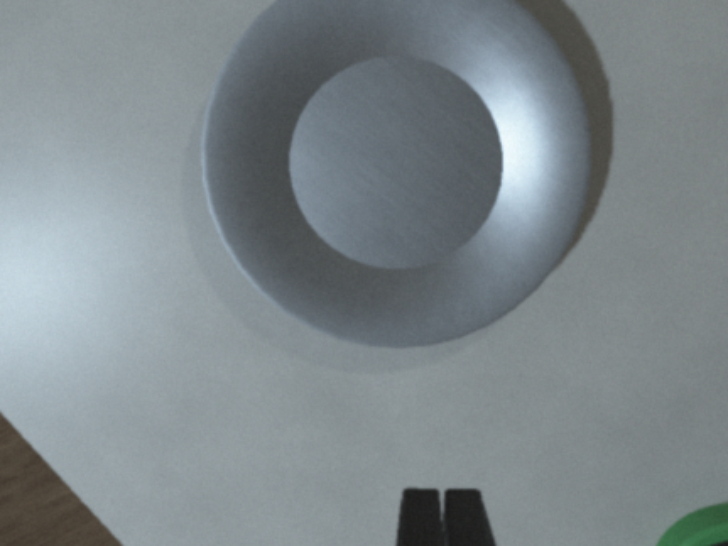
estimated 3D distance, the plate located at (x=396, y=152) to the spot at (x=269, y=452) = 19.8 cm
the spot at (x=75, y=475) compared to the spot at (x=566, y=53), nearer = the spot at (x=566, y=53)
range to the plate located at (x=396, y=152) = 36.6 cm
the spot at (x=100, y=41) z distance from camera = 35.9 cm
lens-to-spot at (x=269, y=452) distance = 43.9 cm
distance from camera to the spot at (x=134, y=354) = 41.9 cm
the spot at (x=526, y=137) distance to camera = 35.5 cm
